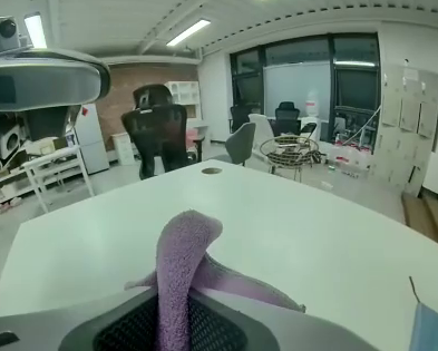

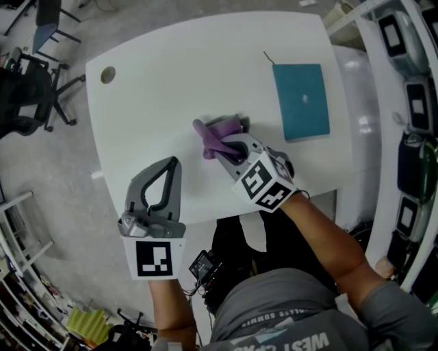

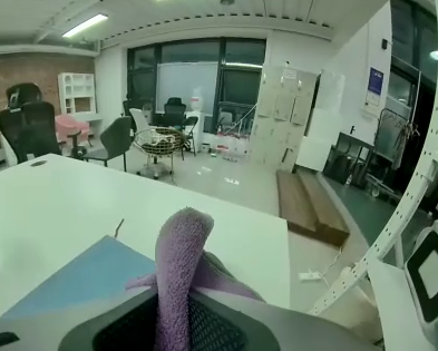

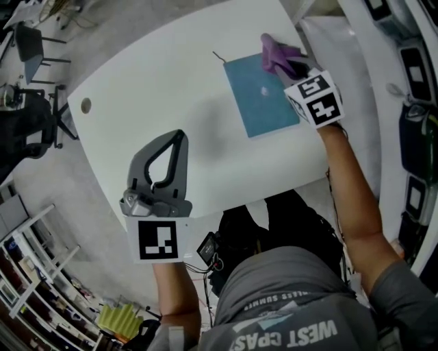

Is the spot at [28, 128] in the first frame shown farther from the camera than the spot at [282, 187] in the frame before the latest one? no
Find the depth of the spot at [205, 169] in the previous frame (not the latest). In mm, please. 2879 millimeters
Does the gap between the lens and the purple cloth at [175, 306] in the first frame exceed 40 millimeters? yes
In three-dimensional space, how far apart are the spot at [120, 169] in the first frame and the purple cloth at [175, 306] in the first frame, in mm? 3731 millimeters
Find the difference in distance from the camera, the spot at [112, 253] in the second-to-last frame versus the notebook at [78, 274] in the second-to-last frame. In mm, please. 38 millimeters
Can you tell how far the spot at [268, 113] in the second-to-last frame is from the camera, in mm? 3096 millimeters
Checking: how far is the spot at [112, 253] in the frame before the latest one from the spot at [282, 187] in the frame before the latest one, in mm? 2541 millimeters
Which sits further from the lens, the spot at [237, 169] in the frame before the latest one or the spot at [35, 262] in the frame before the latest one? the spot at [237, 169] in the frame before the latest one
